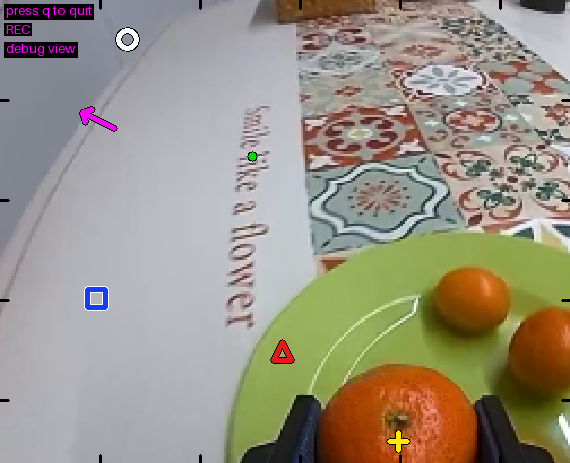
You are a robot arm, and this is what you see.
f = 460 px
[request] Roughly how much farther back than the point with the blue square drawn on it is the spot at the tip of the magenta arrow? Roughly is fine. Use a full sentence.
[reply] Along the optical axis, the spot at the tip of the magenta arrow lies beyond the point with the blue square drawn on it by 1089 mm.
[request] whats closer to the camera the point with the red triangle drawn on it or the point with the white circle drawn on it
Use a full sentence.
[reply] The point with the red triangle drawn on it and the point with the white circle drawn on it differ in depth, and the closer of them is the point with the red triangle drawn on it.
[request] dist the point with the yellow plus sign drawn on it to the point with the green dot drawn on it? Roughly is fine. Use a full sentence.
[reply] As the crow flies, the point with the yellow plus sign drawn on it to the point with the green dot drawn on it is 327 mm.
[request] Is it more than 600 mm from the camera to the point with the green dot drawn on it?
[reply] No.
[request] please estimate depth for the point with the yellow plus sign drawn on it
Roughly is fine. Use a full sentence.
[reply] Measured from the camera, the point with the yellow plus sign drawn on it is 90 mm away.
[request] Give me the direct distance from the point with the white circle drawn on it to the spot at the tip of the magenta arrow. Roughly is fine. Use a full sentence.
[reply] Measured point to point, the point with the white circle drawn on it and the spot at the tip of the magenta arrow are 472 mm apart.
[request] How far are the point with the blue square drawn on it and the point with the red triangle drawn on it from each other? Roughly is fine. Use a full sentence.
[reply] The Euclidean distance from the point with the blue square drawn on it to the point with the red triangle drawn on it measures 162 mm.
